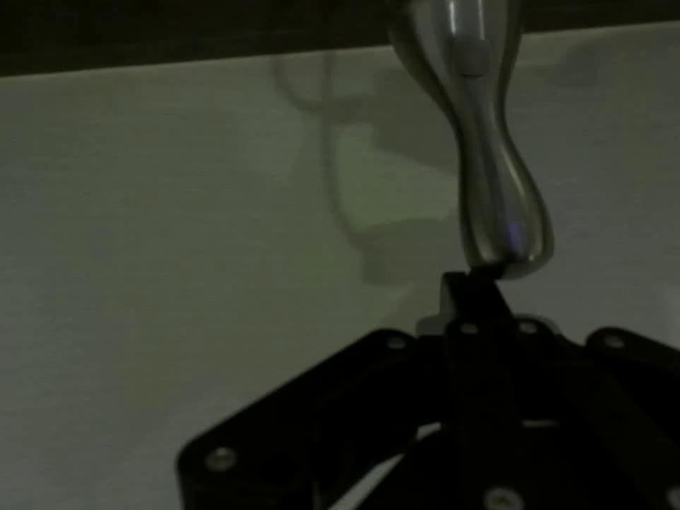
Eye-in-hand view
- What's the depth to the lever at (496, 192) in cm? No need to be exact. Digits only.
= 15
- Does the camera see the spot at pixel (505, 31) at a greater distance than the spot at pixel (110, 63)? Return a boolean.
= False
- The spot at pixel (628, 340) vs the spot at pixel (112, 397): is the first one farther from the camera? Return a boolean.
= False
